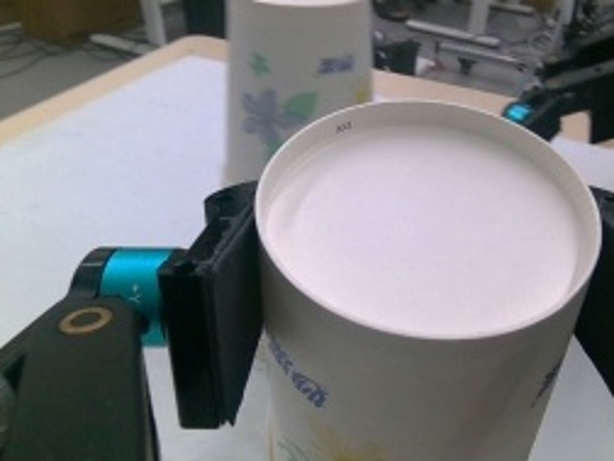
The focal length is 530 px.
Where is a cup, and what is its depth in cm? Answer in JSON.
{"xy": [422, 289], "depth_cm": 7.8}
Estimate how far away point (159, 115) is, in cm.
49.1
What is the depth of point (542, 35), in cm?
280.6
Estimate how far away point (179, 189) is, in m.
0.40
